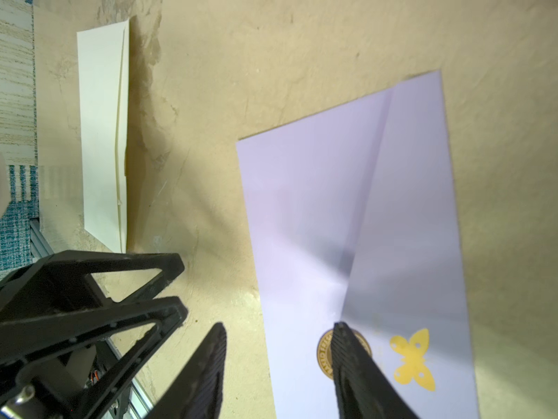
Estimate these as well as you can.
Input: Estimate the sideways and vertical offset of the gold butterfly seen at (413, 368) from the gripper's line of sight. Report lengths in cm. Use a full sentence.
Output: To aim the arm at the gold butterfly seen at (413, 368), jog it 6.3 centimetres right and 2.4 centimetres down.
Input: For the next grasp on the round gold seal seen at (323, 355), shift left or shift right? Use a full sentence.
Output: Relative to the end effector, the round gold seal seen at (323, 355) falls on the right.
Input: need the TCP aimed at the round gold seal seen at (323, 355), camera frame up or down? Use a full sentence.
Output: In this camera frame, the fingers aim at the round gold seal seen at (323, 355) once they move down.
